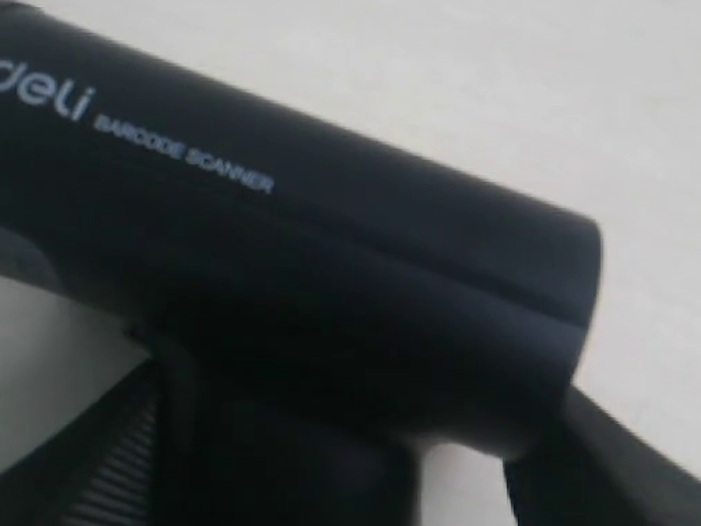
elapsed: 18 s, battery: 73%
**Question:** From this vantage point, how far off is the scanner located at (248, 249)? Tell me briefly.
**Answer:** I'd say 8.8 cm.

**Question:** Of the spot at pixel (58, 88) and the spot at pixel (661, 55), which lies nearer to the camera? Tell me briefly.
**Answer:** The spot at pixel (58, 88) is in front.

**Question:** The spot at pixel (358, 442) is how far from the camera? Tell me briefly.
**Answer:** It's about 9.8 cm away.

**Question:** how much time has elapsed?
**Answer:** 18 s have elapsed.

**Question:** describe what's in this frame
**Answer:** A blurry close-up of a black deli barcode scanner over a pale surface, with dark gripper parts at the bottom edge.

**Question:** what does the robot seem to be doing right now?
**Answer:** It seems to be gripping or about to grip a handheld barcode scanner.

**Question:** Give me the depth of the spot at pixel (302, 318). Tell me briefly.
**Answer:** Somewhere near 8.9 cm.

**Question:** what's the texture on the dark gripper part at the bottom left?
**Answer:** parallel ridges

